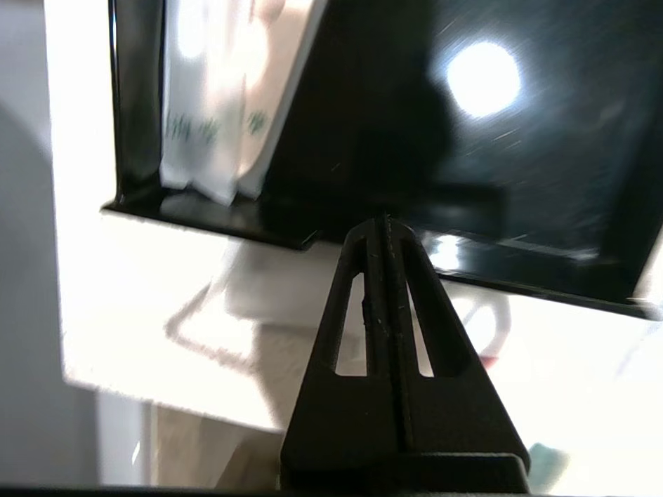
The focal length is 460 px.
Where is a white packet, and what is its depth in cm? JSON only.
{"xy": [206, 23], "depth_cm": 19.2}
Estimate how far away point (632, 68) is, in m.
0.171
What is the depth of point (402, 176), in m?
0.201
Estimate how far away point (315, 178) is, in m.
0.206
